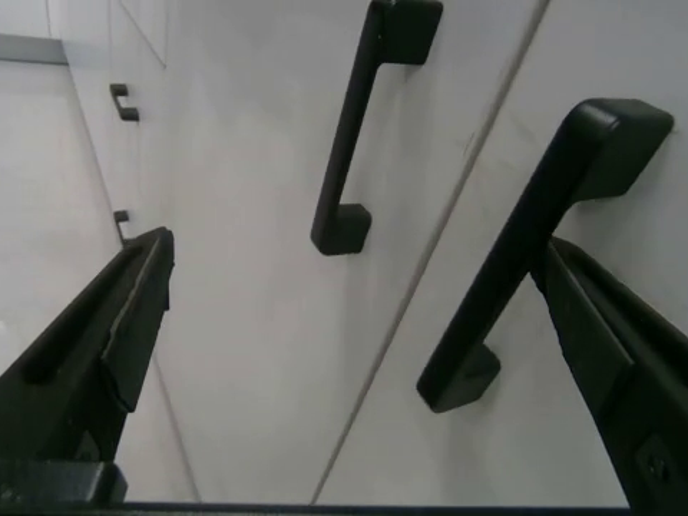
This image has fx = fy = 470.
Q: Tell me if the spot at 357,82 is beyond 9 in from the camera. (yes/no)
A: No.
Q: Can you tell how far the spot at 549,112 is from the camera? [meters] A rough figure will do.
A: 0.12 m.
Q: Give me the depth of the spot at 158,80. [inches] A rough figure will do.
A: 19 in.
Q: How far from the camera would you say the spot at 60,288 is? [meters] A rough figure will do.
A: 0.89 m.
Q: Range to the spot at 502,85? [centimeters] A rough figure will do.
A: 13 cm.
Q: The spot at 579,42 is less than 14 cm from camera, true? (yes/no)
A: Yes.
